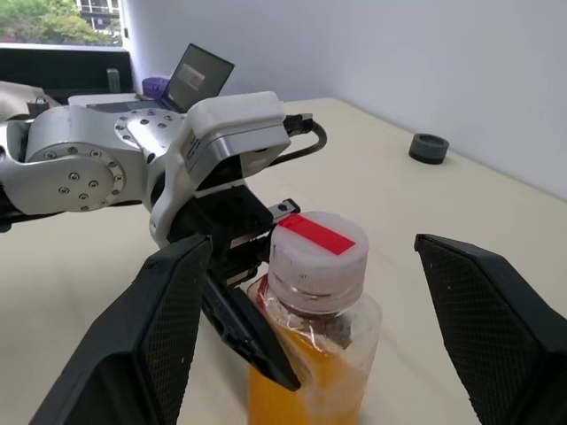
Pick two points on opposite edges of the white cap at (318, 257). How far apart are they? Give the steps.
Actual span ≈ 4.5 cm
Edge pixels: (314, 313), (322, 211)
Span in the image = √((322 − 314)² + (313 − 211)²) = 102 px
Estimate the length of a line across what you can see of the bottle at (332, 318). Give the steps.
Actual span ≈ 5.1 cm
Edge pixels: (267, 318), (380, 318)
Span in the image = 380 − 267 = 113 px
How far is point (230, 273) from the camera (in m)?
0.192
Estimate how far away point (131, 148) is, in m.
0.214
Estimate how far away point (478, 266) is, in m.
0.075
